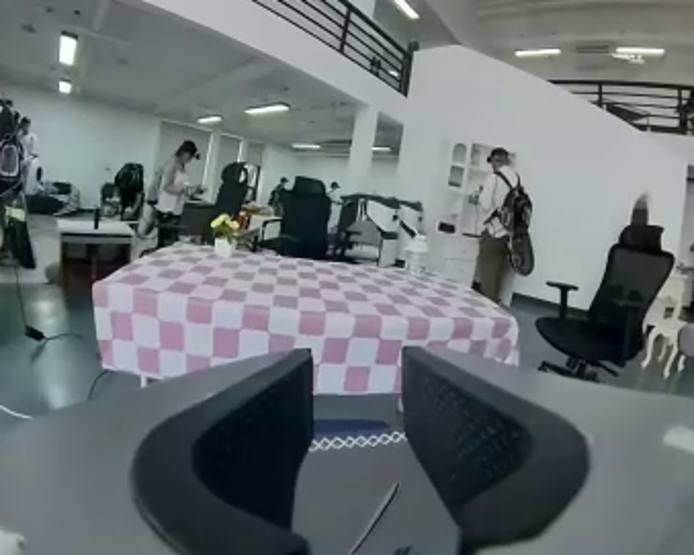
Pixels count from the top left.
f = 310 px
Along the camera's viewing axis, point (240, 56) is 290 cm out.
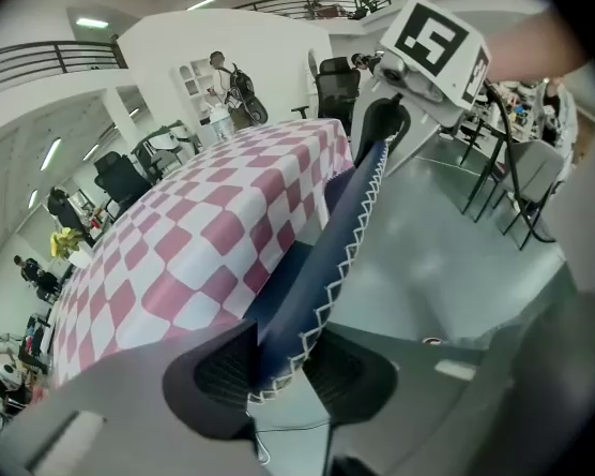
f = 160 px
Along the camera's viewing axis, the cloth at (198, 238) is 23 cm out.
